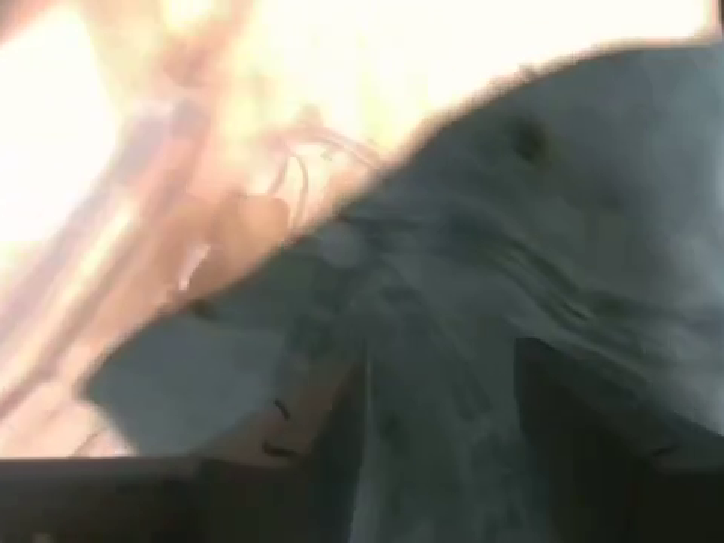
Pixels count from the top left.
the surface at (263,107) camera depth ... 18.5 cm.
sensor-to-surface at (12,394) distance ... 17.4 cm.
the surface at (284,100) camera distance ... 18.6 cm.
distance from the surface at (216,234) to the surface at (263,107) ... 5.0 cm.
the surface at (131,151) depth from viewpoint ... 17.6 cm.
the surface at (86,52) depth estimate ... 17.0 cm.
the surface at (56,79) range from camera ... 16.9 cm.
